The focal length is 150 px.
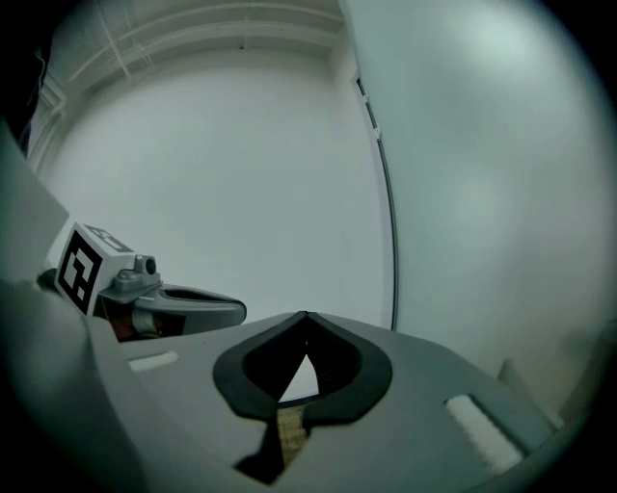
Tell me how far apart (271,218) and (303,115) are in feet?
2.538

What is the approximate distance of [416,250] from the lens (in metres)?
0.504

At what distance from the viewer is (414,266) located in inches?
20.22

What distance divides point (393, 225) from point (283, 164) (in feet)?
2.137

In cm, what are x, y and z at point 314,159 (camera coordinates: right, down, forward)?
(3.3, -50.3, 79.5)

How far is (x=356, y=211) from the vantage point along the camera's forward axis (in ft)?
2.508

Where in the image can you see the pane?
(482,144)

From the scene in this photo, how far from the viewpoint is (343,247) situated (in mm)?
788

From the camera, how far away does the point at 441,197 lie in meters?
0.394

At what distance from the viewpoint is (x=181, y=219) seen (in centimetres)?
56.9

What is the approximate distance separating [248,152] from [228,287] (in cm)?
71.2

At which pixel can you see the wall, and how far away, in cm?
(240, 173), 67.0 cm

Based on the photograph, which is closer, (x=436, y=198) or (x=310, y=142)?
(x=436, y=198)

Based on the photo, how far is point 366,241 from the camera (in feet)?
2.389

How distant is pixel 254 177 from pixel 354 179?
55.4 centimetres

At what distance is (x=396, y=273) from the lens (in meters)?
0.592

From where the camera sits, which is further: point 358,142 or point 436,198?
point 358,142

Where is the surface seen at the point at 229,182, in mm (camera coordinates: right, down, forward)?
(-401, -310, 652)

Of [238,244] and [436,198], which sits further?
[238,244]

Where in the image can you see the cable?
(387, 192)
